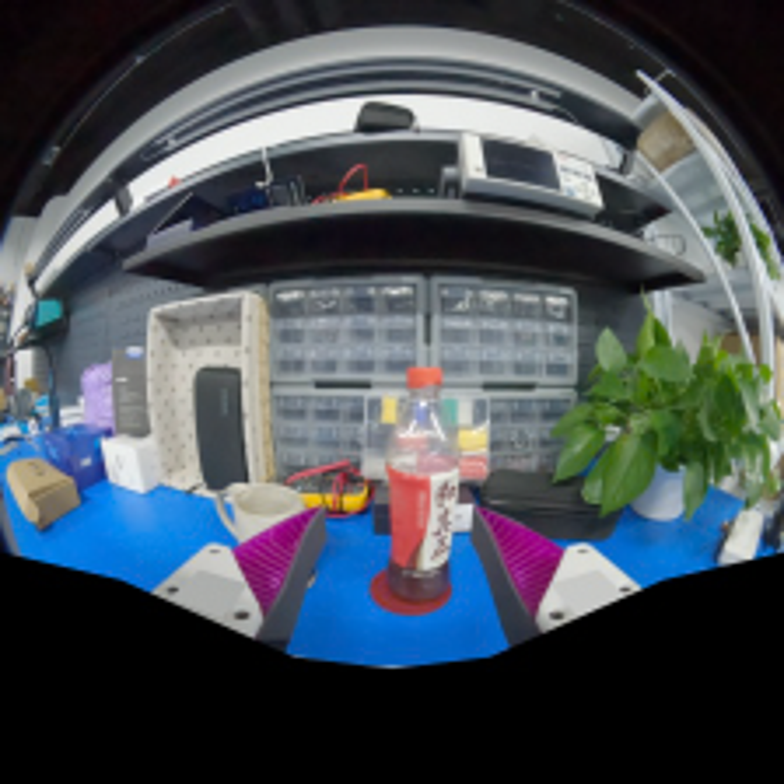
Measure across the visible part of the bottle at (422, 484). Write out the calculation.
Actual size ≈ 5.2 cm
Edge pixels: (390, 484), (456, 484)
Size in pixels = 456 − 390 = 66 px
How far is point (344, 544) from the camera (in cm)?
36.8
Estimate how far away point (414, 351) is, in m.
0.506
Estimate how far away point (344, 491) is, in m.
0.453
